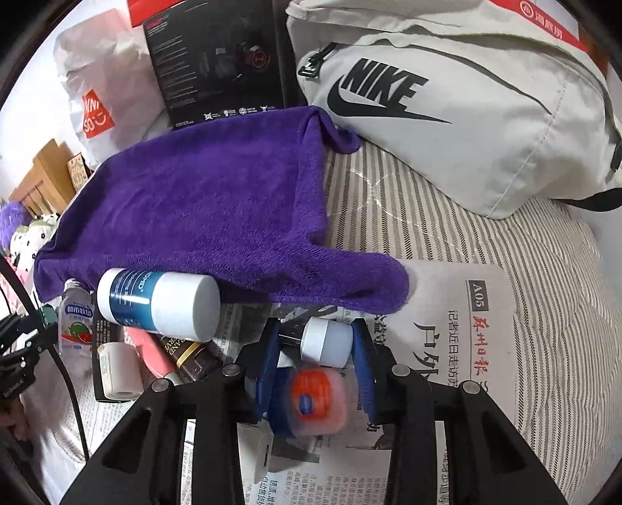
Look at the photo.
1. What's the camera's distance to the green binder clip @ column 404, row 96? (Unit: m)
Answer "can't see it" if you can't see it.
can't see it
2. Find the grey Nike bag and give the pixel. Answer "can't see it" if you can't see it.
column 466, row 105
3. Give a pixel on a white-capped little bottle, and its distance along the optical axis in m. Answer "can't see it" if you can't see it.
column 326, row 344, 0.102 m
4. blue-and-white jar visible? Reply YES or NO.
YES
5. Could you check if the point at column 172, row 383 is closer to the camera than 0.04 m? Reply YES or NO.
NO
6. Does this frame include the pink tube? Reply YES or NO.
YES
